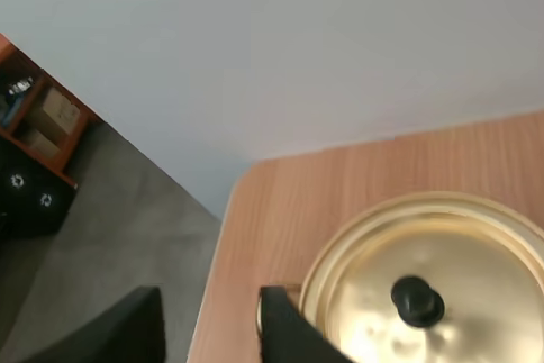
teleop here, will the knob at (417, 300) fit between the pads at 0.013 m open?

no

